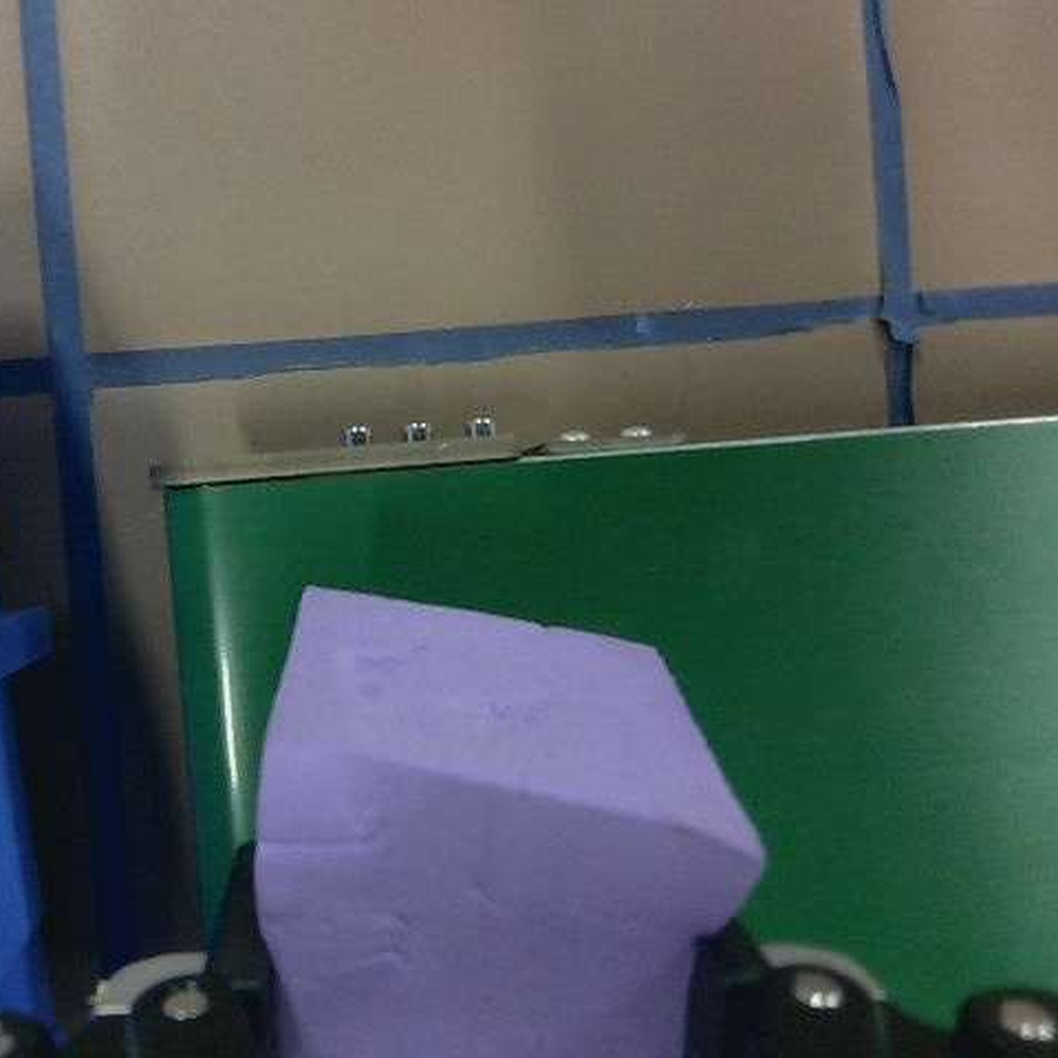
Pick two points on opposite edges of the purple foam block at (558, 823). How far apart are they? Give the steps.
Physical span: about 6.0 cm
Endpoints: (258, 823), (748, 823)
Span in the image = 748 - 258 = 490 px
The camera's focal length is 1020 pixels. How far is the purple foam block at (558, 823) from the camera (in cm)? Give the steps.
Depth = focal length * physical span / span in the image = 1020 * 6.0 / 490 = 12.5 cm
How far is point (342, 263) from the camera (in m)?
0.290
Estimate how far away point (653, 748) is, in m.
0.136
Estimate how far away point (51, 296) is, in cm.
28.5
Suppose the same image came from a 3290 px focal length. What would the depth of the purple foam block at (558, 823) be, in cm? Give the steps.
Depth = focal length * physical span / span in the image = 3290 * 6.0 / 490 = 40.3 cm
